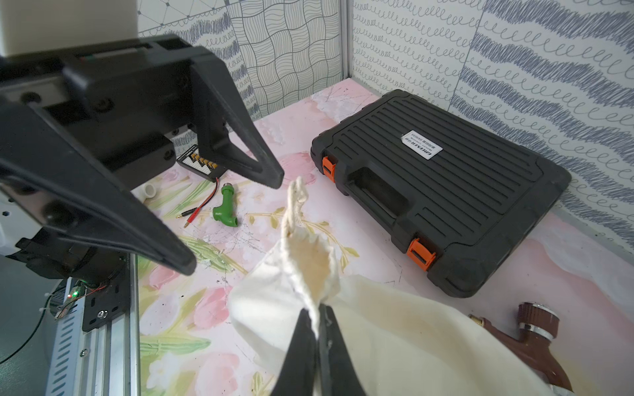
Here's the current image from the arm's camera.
up/down in my cam frame to face the brown tap
Down.
Before grasping the brown tap, should you move the gripper right? Return a boolean.
True
How much does the wrist need to advance for the fingertips to be even with the black case near x=467, y=200?
~24.1 centimeters.
So how far away from us is the brown tap in this picture?
~28.2 centimeters.
Q: lateral offset of the black case near x=467, y=200 from the end effector's fingertips.
23.5 centimeters right.
